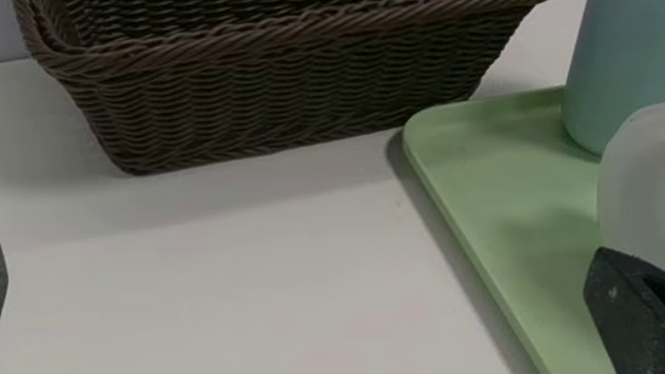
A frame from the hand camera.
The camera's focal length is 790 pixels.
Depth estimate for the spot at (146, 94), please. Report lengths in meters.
0.404
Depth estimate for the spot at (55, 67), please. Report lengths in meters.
0.376
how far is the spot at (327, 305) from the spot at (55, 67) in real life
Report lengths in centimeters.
17.6
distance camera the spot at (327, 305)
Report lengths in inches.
15.2
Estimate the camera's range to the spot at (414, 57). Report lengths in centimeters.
45.5
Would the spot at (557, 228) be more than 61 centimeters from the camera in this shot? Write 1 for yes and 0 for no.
0
